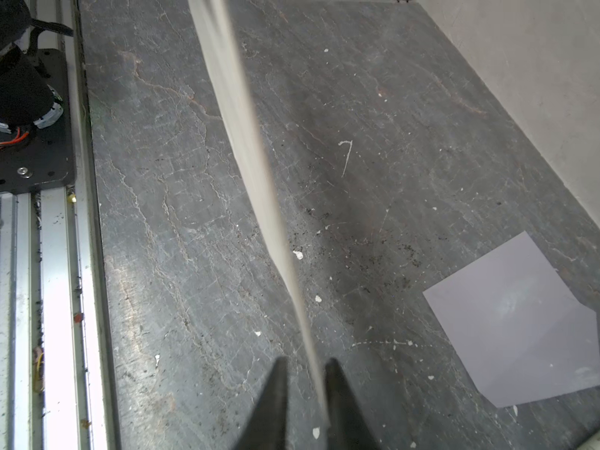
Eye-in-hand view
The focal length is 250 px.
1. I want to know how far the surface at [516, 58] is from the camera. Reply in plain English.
Close to 48.7 cm.
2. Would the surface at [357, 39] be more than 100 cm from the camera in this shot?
no
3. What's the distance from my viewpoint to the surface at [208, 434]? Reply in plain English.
I'd say 21.8 cm.
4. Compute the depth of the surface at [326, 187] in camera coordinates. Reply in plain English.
Depth: 34.1 cm.
